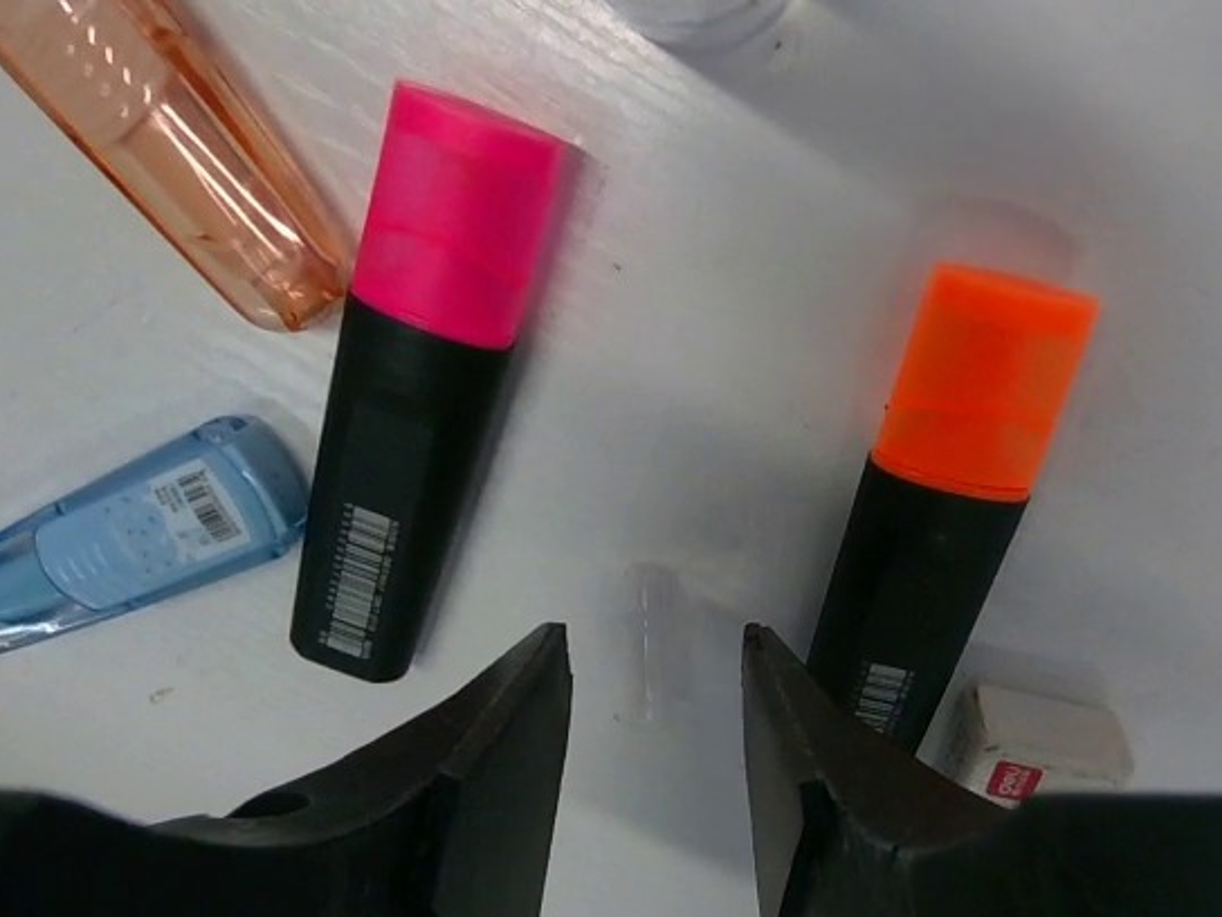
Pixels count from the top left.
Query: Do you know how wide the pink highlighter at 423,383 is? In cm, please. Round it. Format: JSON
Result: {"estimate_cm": 3}
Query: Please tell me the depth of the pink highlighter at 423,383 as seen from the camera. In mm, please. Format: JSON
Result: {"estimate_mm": 140}
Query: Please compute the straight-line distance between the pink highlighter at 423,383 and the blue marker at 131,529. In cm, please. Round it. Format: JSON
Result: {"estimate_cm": 6}
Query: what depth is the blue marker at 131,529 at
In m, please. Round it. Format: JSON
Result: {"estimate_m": 0.16}
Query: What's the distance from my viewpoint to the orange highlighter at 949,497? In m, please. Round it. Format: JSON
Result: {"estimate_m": 0.14}
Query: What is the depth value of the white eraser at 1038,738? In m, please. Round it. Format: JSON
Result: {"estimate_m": 0.16}
